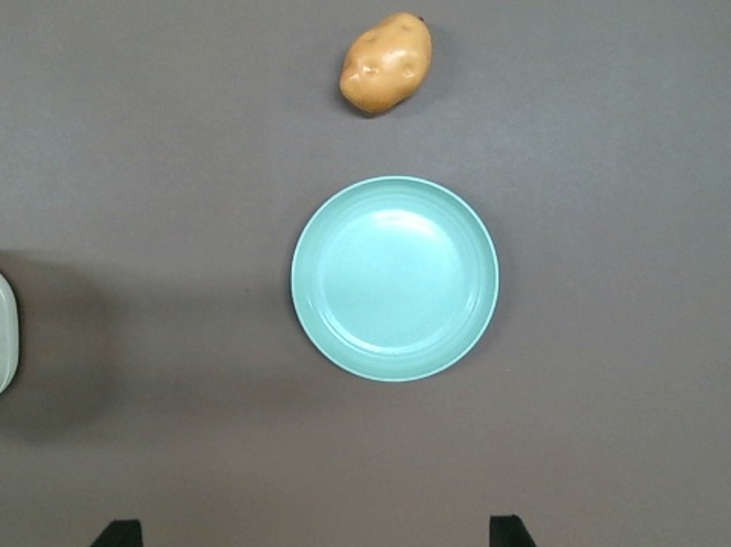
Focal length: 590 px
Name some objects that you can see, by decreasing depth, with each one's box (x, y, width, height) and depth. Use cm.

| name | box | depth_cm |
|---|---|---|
| light blue plate | [292, 176, 206, 205] | 57.9 |
| brown potato | [339, 12, 94, 102] | 50.2 |

